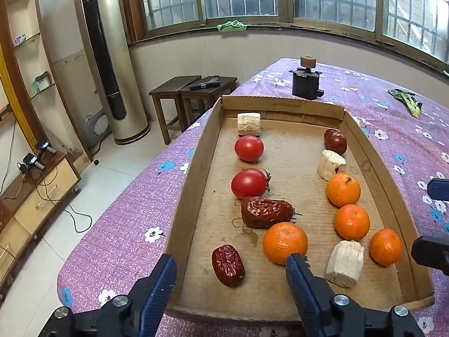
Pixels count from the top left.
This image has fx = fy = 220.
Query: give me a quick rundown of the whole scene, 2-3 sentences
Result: An open cardboard tray sits on a table with a purple floral cloth, holding tomatoes, small orange citrus fruits, wrinkled reddish-brown dates and pale cut chunks. Black gripper parts show along the bottom and right edges. Behind the table are wooden stools, a tall floor-standing unit, a wooden cabinet with cables, and a row of windows.
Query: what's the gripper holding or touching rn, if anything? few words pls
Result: Nothing, jaws look empty
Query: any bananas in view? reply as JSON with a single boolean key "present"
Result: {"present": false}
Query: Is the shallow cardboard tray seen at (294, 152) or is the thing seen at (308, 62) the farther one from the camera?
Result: thing seen at (308, 62)
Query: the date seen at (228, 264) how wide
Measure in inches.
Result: 0.8
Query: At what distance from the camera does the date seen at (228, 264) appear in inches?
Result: 5.8
